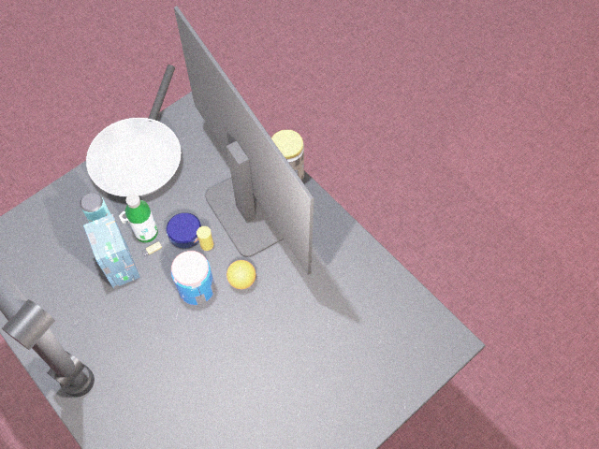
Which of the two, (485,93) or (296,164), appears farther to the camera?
(485,93)

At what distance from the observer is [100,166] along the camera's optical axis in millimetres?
1814

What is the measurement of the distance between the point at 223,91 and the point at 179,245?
444mm

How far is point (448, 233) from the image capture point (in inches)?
106.78

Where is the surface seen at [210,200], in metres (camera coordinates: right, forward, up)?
(-0.226, 1.762, 0.060)

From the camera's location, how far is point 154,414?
4.996 feet

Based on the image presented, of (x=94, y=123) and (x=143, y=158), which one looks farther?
(x=94, y=123)

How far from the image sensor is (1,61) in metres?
3.109

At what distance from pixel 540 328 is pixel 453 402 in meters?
0.435

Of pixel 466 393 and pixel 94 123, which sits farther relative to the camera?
pixel 94 123

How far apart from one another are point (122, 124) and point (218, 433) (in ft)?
2.754

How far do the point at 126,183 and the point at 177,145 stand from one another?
0.162m

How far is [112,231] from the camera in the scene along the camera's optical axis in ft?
5.090

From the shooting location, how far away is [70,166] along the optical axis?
2.853 metres

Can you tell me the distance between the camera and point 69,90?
3.034 meters

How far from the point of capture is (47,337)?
1.127 metres

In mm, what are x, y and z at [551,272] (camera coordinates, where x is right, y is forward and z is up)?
(952, 2635, -182)
